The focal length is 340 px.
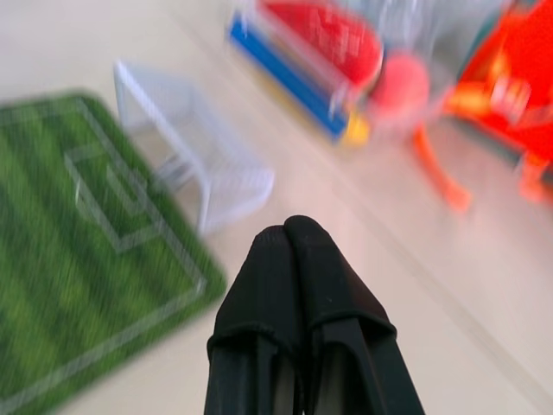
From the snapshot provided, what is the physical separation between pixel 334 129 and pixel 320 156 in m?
0.03

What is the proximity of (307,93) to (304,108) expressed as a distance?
12mm

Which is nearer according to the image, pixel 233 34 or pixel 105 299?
pixel 105 299

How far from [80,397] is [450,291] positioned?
257 mm

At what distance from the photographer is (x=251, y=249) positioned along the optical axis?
7.9 centimetres

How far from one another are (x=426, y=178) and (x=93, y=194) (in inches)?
11.53

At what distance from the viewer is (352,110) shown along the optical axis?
0.948ft

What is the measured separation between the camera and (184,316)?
7.93 inches

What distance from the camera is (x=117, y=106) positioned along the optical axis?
0.930ft

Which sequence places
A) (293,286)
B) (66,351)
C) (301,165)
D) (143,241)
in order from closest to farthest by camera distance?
(293,286)
(66,351)
(143,241)
(301,165)

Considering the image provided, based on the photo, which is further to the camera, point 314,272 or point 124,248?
point 124,248

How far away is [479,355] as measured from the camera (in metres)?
0.24

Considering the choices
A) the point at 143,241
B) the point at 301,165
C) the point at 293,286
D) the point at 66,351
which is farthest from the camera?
the point at 301,165

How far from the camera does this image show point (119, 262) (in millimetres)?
209

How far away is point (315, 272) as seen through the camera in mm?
67

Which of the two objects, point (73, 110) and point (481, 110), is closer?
point (73, 110)

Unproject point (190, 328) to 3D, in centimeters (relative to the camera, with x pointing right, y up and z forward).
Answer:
(-4.8, -7.1, 19.9)

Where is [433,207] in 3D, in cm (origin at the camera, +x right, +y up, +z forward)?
(15.2, 0.0, 32.0)

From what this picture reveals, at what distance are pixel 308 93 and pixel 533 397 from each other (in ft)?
0.92

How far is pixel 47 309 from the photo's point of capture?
0.18m

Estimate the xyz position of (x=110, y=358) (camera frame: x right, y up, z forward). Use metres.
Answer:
(-0.085, -0.080, 0.178)

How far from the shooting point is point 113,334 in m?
0.18

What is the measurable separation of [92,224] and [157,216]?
0.04 meters
